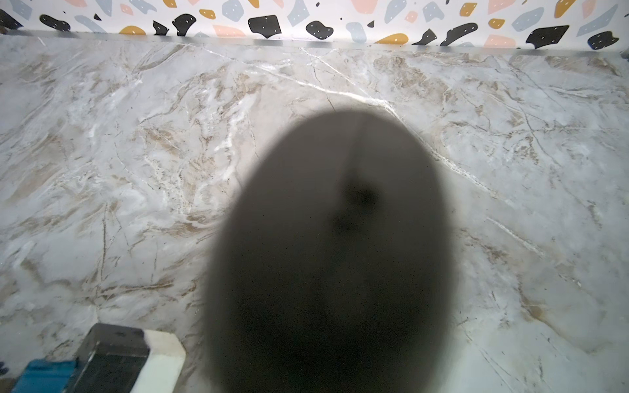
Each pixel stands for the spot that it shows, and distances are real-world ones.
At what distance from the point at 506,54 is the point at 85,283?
68.7 centimetres

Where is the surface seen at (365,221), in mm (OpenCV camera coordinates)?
(69, 30, 272)

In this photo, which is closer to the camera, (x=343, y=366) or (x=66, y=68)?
(x=343, y=366)

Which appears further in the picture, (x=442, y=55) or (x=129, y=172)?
(x=442, y=55)

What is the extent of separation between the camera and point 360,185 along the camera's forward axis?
29.0cm

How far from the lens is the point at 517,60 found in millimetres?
373

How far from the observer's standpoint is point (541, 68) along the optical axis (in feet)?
1.196

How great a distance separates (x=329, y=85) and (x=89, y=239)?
375mm

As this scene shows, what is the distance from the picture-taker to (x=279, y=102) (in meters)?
0.342

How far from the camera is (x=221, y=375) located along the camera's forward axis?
216 millimetres

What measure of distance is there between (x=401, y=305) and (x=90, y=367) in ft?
0.803

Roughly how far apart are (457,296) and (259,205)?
0.805ft

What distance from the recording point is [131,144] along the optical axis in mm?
314

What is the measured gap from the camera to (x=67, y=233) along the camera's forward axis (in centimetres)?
26.8

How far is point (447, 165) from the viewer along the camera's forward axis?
300 millimetres

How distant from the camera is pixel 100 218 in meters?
0.275

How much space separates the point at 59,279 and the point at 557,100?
0.708m

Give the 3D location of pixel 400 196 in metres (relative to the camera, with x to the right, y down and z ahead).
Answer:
(0.117, 0.001, 0.284)

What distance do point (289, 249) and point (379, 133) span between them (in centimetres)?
19.9

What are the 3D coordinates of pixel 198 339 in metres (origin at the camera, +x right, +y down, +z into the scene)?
(-0.115, 0.138, 0.227)

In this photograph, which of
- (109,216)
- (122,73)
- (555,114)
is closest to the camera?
(109,216)

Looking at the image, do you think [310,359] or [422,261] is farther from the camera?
[422,261]

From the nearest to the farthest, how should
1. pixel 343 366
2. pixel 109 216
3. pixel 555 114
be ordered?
pixel 343 366
pixel 109 216
pixel 555 114
